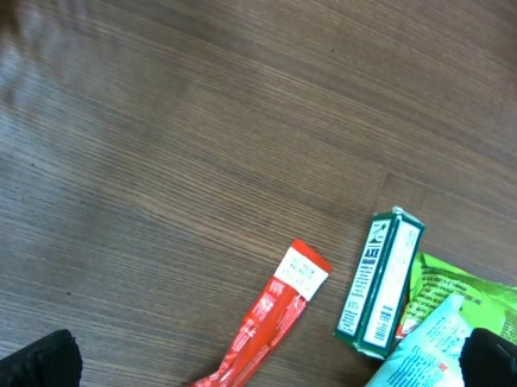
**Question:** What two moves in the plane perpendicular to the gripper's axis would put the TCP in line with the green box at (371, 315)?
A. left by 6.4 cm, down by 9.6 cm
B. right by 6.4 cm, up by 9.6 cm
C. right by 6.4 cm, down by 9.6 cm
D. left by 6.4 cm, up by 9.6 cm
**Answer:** C

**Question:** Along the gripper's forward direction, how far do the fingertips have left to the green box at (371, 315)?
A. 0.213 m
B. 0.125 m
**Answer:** B

